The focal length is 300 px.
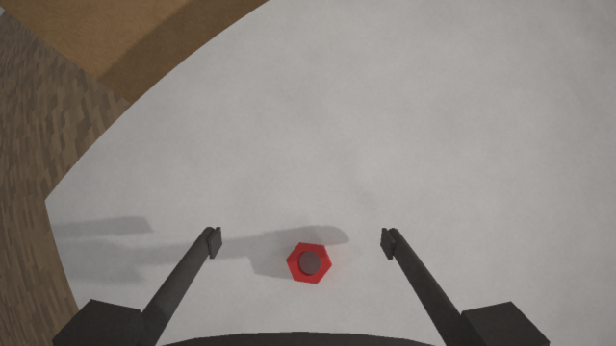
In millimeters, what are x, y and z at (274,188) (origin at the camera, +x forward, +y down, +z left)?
(163, 9, 18)

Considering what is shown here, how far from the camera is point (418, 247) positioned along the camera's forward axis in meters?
0.143

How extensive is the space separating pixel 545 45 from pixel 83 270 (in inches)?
14.81

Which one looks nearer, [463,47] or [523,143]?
[523,143]

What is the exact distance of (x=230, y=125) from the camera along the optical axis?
0.583 feet

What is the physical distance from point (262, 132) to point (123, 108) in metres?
1.159

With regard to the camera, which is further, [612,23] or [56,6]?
[56,6]

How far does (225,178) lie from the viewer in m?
0.170

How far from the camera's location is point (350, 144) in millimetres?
163

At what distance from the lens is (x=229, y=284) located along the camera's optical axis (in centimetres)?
15.4

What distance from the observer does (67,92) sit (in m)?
1.167

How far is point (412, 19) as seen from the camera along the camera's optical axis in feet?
0.582

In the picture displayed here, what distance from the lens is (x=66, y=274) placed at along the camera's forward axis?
173 mm

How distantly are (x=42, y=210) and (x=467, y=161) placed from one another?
1.591 m

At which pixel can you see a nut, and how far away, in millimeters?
(296, 266), 143 millimeters

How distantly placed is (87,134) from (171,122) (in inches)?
48.70

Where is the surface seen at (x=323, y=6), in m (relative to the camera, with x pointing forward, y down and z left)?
(0.191, -0.118, -0.011)

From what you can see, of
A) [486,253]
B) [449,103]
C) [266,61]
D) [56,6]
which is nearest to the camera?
[486,253]
